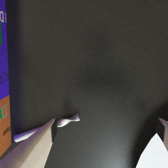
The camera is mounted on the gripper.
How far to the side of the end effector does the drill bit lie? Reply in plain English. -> About 0.083 m to the left.
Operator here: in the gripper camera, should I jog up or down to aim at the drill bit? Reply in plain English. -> Down, as the camera sees it.
